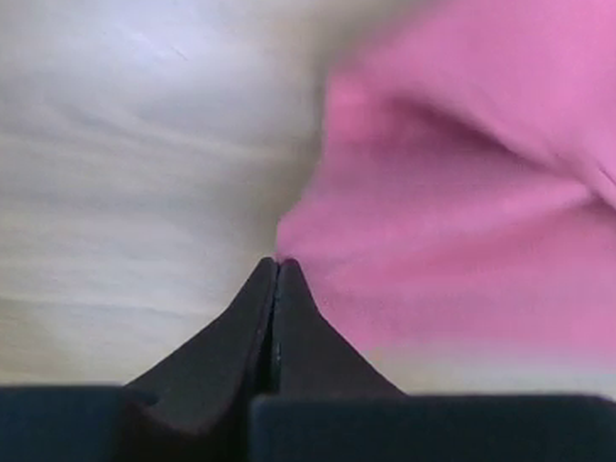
Question: Depth to the spot at pixel (493, 236), please. Answer in cm. No need to be exact.
Answer: Approx. 22 cm.

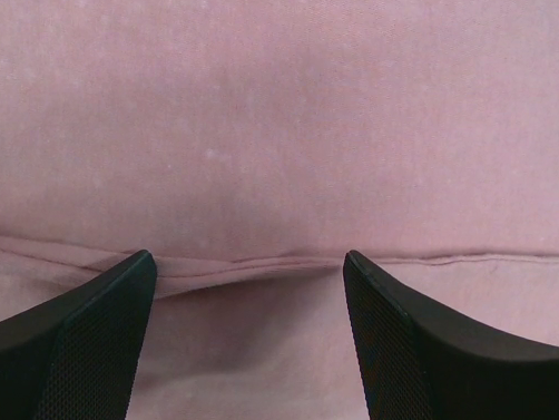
Question: Depth to the spot at pixel (488, 254), please. Answer in cm. No need to be exact.
Answer: Approx. 20 cm.

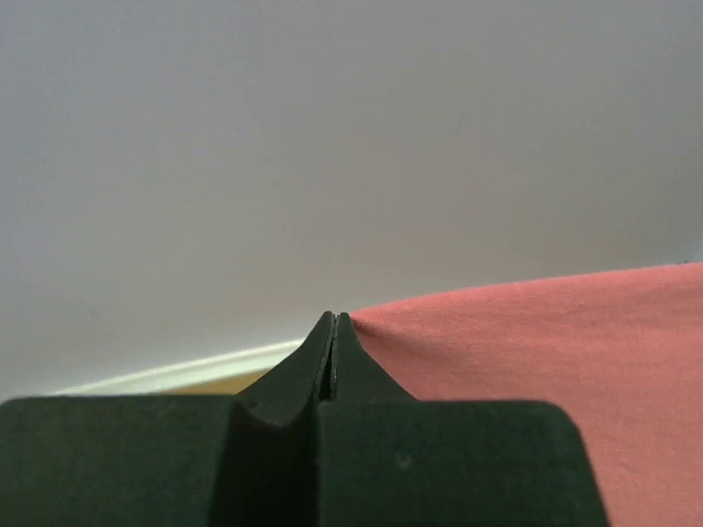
Question: Depth to the spot at pixel (565, 23), please. Answer in cm. No need to be exact.
Answer: Approx. 43 cm.

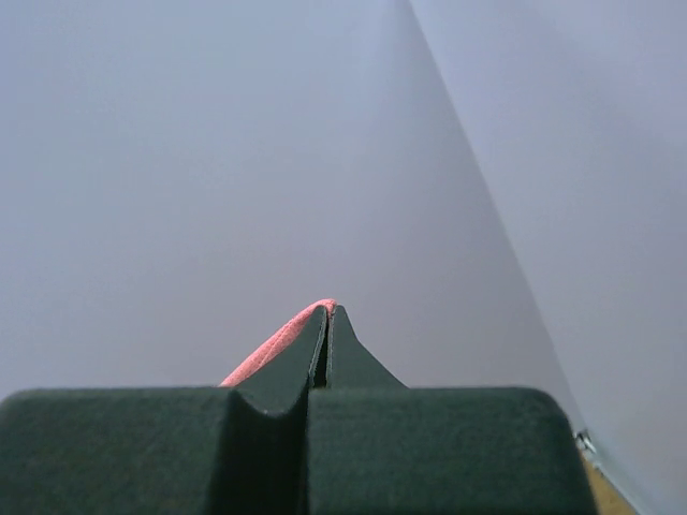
Question: Depth to the spot at pixel (346, 350), please. Answer in cm. No need to be exact.
Answer: Approx. 10 cm.

